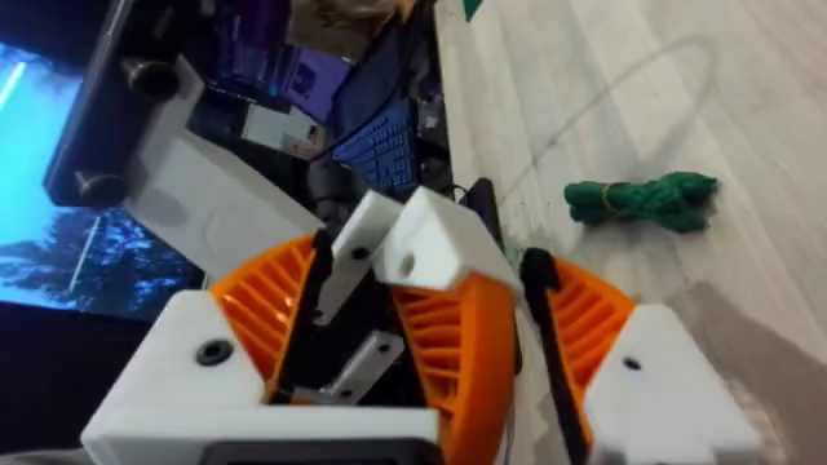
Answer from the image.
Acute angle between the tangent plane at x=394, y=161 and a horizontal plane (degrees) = 10°
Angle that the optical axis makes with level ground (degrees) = 21°
